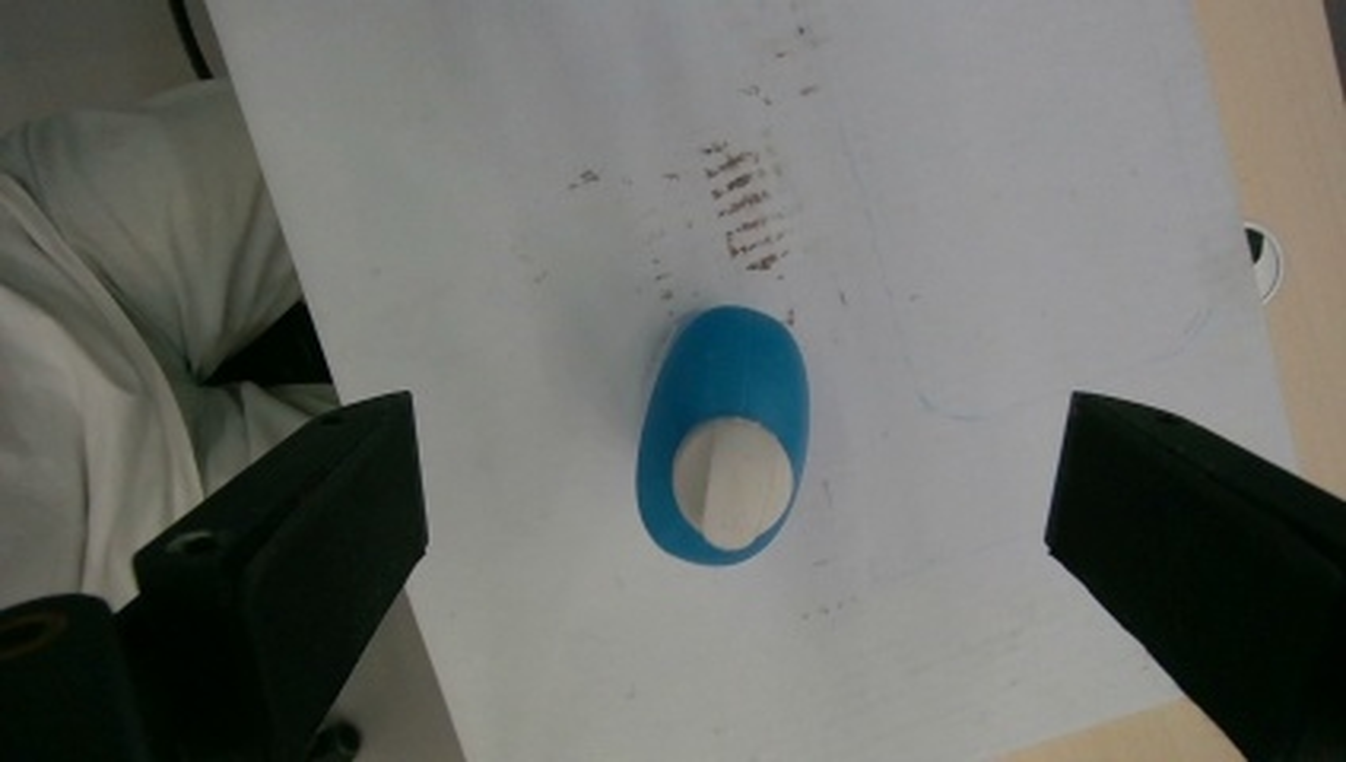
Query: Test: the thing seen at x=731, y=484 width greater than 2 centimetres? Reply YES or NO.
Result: YES
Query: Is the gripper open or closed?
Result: The gripper is open, with its two jaws wide apart.
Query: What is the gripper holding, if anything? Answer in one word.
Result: Nothing
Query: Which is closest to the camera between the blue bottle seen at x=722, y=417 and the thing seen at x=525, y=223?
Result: The blue bottle
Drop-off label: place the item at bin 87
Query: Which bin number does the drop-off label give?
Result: Bin 87
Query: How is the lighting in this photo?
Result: The lighting is rather dim, with soft shadows.
